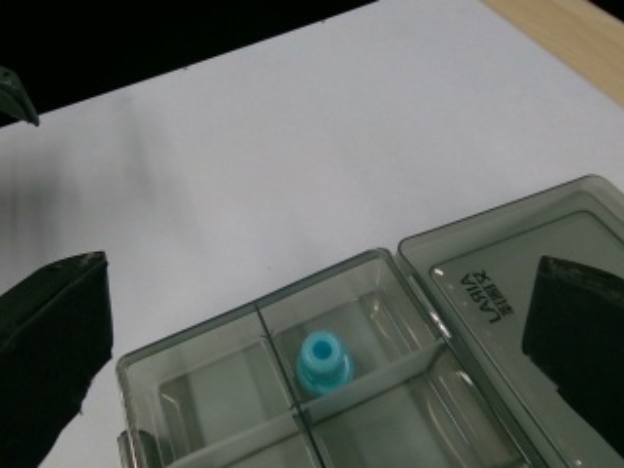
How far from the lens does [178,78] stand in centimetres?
33.8

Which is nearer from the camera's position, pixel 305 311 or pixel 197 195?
pixel 305 311

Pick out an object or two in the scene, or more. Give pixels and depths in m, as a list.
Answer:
- small blue cylinder (324,359): 0.178 m

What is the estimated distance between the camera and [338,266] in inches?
7.61

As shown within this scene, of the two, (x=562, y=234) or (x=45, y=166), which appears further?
(x=45, y=166)

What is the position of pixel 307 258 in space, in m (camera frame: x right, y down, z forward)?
(-0.003, 0.014, 0.243)

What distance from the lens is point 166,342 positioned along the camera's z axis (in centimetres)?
17.8

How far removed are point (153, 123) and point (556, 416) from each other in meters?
0.301

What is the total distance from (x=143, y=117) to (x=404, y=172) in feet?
0.654

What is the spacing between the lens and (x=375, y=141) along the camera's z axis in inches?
11.35

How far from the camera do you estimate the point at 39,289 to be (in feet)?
0.220

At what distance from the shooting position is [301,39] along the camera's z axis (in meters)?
0.356

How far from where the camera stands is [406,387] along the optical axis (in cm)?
20.2

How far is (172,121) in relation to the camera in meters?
0.311

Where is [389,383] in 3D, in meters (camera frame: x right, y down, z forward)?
(0.033, 0.064, 0.186)

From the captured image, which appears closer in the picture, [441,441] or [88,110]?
[441,441]

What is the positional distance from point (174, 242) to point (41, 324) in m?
0.197

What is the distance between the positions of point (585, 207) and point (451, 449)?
14.9cm
